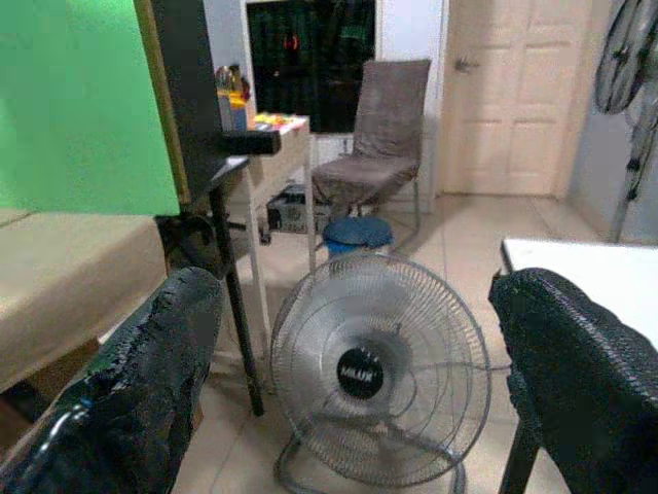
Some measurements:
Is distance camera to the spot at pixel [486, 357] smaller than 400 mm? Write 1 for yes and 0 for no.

0

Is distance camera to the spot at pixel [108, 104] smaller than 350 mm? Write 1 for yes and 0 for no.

0

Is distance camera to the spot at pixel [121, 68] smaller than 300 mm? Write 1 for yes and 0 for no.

0

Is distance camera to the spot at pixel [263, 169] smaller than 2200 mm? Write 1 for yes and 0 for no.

1

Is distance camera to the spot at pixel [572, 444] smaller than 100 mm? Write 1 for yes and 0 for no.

1

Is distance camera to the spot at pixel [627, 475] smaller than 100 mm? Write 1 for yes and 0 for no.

1

